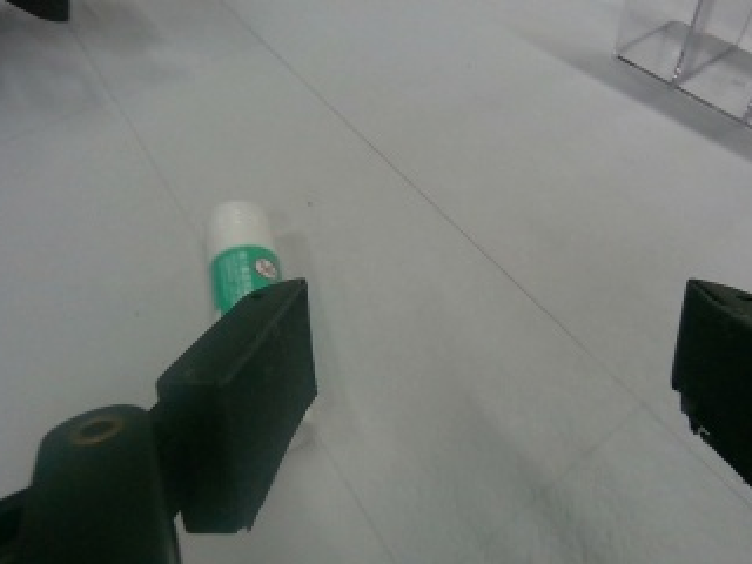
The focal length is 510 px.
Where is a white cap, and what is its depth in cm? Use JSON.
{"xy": [238, 222], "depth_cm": 19.2}
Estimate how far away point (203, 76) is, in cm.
29.8
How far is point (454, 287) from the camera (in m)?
0.202
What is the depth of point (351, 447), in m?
0.167
